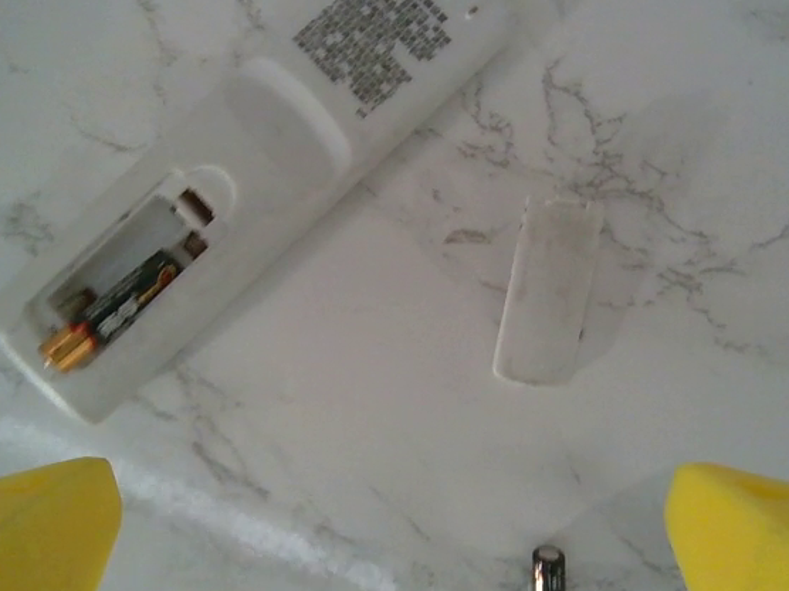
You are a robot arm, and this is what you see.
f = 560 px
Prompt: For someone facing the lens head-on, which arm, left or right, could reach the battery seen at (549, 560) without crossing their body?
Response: left

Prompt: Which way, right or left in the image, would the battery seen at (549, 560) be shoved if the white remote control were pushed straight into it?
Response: right

